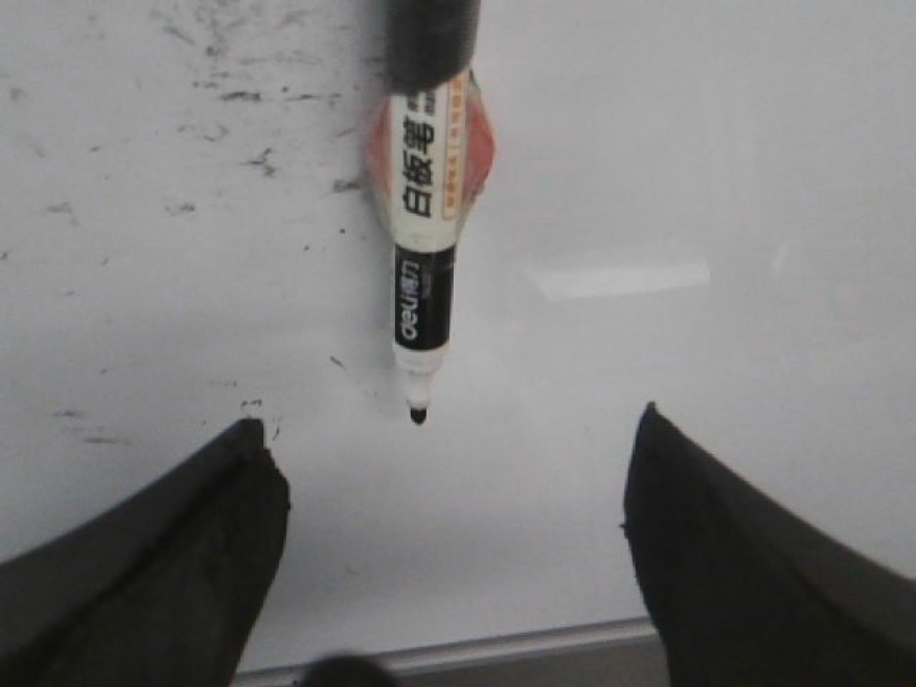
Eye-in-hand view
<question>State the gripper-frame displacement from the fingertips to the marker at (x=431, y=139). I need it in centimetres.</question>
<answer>left: 0.4, then up: 5.5, then forward: 4.8</answer>
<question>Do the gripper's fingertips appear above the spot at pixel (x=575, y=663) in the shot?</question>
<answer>yes</answer>
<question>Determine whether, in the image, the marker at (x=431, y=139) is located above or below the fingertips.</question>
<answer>above</answer>
